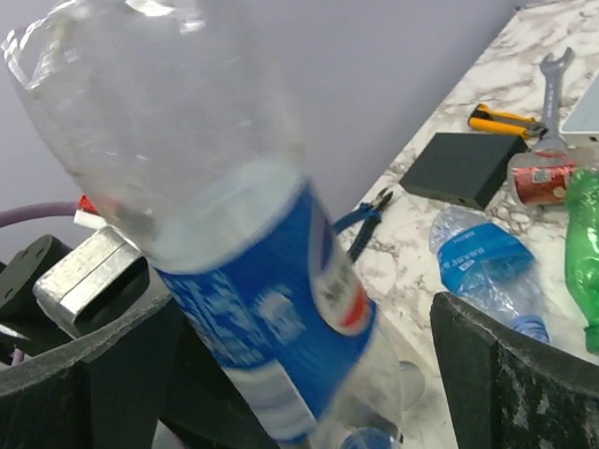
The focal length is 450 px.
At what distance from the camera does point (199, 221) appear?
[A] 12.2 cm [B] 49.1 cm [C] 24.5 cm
A

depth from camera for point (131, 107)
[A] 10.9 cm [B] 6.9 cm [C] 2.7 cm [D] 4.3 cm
A

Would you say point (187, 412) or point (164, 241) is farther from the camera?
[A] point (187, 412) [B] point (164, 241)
A

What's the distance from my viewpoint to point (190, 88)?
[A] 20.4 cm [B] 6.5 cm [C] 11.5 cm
C

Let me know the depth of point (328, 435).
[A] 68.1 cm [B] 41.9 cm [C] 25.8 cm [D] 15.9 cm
D

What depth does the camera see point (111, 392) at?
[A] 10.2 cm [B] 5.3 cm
A

